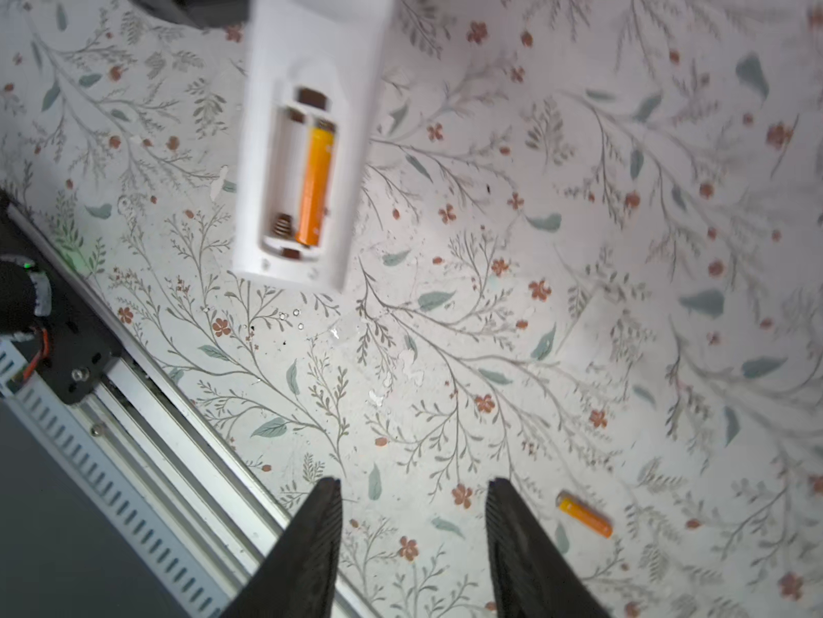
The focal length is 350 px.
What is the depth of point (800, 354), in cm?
25.6
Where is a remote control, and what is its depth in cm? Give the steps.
Position in the image: (266, 160)
Edges: (241, 131), (368, 147)
Apparent size = sqrt((368 - 241)^2 + (147 - 131)^2) = 128 px
Real size: about 4.7 cm
Depth = focal length * real size / apparent size = 350 * 4.7 / 128 = 12.9 cm
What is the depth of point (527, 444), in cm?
27.7
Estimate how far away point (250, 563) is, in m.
0.301
